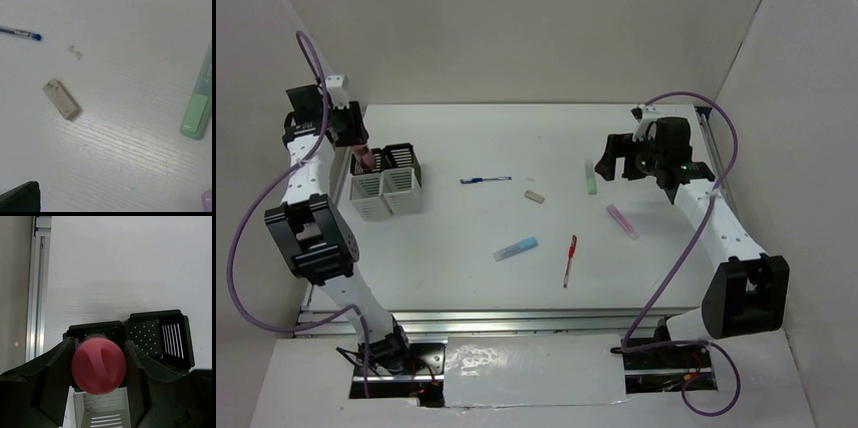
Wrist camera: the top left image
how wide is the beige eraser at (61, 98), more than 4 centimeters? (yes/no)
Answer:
No.
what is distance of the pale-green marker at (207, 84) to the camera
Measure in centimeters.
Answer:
32.1
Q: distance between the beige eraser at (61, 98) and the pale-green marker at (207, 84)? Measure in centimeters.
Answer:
17.5
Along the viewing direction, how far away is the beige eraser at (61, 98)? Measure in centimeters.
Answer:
37.5
